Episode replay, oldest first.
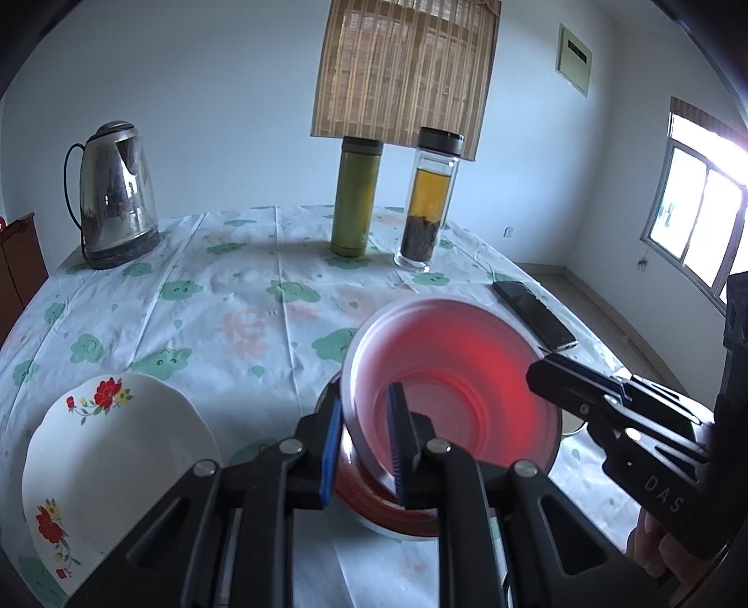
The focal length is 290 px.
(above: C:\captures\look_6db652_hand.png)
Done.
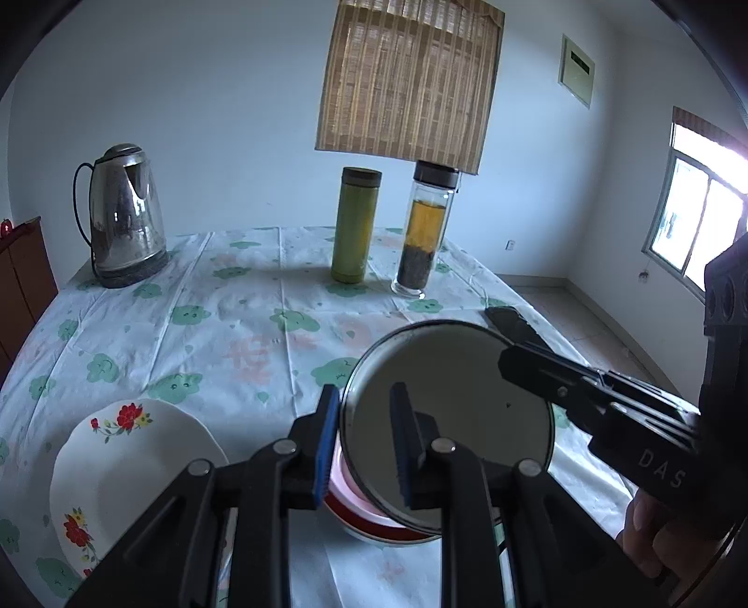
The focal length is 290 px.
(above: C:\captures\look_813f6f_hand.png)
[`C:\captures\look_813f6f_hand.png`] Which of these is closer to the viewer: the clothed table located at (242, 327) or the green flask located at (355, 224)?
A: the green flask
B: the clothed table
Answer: B: the clothed table
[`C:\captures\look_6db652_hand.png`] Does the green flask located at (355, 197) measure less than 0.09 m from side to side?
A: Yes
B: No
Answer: A: Yes
